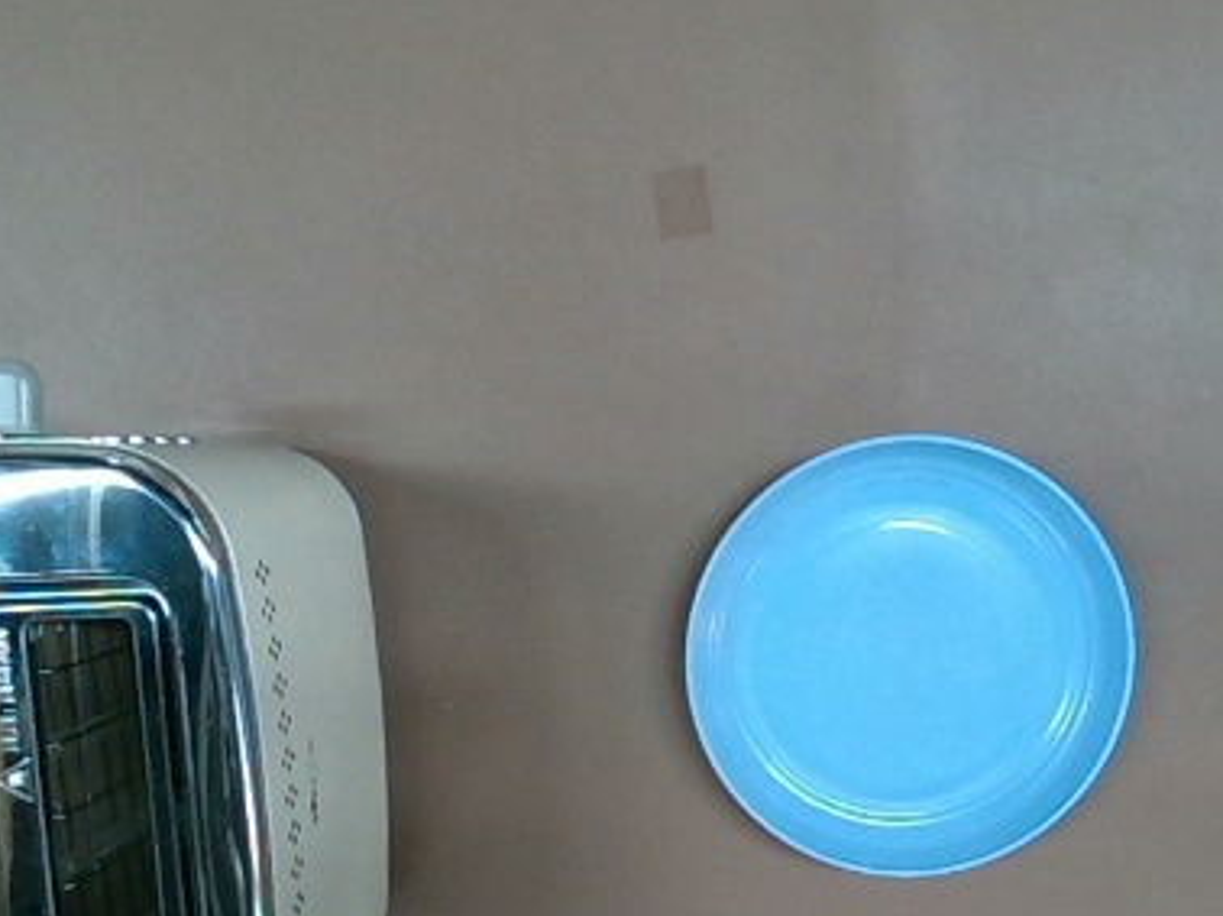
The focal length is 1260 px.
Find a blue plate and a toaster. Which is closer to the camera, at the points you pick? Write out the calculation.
Blue plate: at (907, 619), depth ≈ 56.9 cm
Toaster: at (160, 597), depth ≈ 39.6 cm
Depths: 39.6 < 56.9
Closer: toaster
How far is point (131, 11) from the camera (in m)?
0.545
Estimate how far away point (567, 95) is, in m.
0.547
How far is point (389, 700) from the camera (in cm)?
58.6
